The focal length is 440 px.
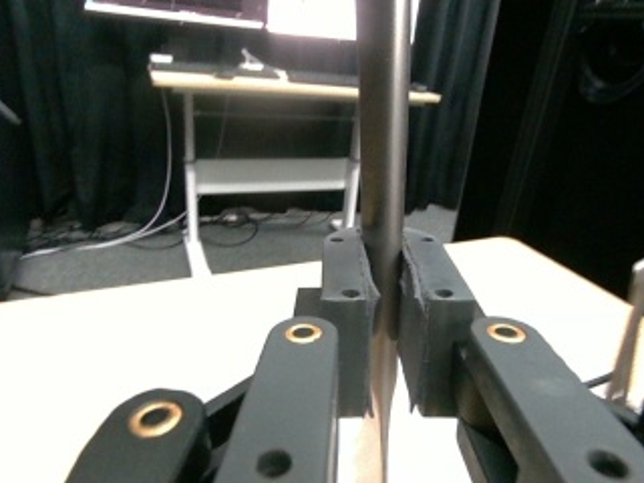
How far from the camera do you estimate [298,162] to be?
1.923 metres

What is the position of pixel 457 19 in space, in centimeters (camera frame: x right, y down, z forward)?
(68.7, -112.5, 217.9)

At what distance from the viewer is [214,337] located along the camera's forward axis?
0.422m

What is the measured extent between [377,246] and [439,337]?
26 mm

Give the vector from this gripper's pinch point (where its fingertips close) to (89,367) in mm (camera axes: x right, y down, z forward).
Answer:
(-210, 99, 261)

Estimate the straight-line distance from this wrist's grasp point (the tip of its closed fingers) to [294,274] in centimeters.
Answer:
43.2

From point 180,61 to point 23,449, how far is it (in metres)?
1.631

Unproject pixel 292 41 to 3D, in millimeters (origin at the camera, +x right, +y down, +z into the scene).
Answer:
(-124, -856, 1868)

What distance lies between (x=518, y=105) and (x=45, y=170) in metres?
1.815

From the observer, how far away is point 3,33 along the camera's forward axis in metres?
1.562

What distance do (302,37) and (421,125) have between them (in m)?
0.781

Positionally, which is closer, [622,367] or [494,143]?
[622,367]

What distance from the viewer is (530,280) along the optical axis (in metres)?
0.580

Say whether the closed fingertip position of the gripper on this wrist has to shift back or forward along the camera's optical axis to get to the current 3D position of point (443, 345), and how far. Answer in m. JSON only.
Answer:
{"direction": "back", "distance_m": 0.036}

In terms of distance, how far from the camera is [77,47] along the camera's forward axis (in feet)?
5.477

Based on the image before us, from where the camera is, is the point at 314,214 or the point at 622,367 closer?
the point at 622,367

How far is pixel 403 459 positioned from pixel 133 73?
1.854m

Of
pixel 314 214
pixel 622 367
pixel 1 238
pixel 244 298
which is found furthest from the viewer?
pixel 314 214

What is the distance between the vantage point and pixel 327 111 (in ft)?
6.673

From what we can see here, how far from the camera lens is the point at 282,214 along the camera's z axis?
7.531 ft

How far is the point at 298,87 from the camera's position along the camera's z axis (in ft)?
4.752

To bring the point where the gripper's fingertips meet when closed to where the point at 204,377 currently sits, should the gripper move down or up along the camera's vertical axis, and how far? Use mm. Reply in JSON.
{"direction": "down", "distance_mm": 108}

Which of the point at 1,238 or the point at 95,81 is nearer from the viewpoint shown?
the point at 1,238

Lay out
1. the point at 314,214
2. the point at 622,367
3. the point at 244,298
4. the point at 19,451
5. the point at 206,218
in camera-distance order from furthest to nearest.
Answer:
1. the point at 314,214
2. the point at 206,218
3. the point at 244,298
4. the point at 19,451
5. the point at 622,367

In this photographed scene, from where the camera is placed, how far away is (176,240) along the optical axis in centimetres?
193.5

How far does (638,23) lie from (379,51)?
1.505 meters

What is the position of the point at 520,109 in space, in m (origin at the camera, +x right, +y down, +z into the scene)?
(0.650, -0.432, 1.407)
